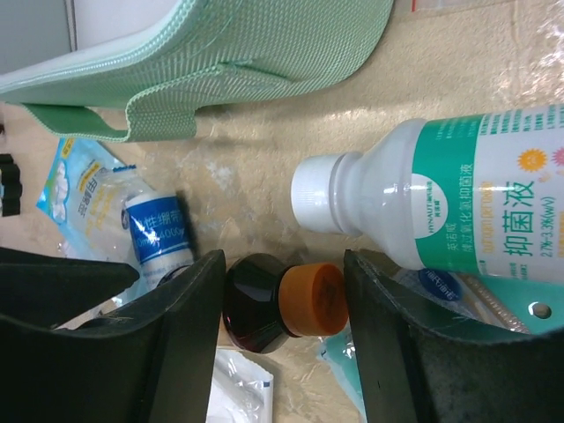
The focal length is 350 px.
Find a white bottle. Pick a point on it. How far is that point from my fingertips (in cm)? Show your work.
Where the fingertips would meet: pixel (285, 258), depth ≈ 14.9 cm
White bottle: pixel (461, 194), depth ≈ 8.0 cm
Forward = object depth − fingertip depth = 8.0 − 14.9 = -6.9 cm
Right of the fingertips ≈ 4.1 cm
Down from the fingertips ≈ -2.3 cm
Total distance = √(forward² + right² + down²) = √((-6.9)² + 4.1² + (-2.3)²) = 8.3 cm
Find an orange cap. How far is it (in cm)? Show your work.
Position in the image: (312, 301)
Edge pixels: (308, 265), (316, 335)
Size in the image = √((316 − 308)² + (335 − 265)²) = 70 px
Real size ≈ 2.5 cm
Depth = focal length × real size ÷ size in the image = 350 × 2.5 ÷ 70 = 12.5 cm
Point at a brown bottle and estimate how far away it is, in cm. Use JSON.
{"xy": [275, 301], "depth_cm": 12.9}
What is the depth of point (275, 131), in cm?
16.6
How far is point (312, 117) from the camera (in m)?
0.15
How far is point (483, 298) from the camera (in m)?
0.12
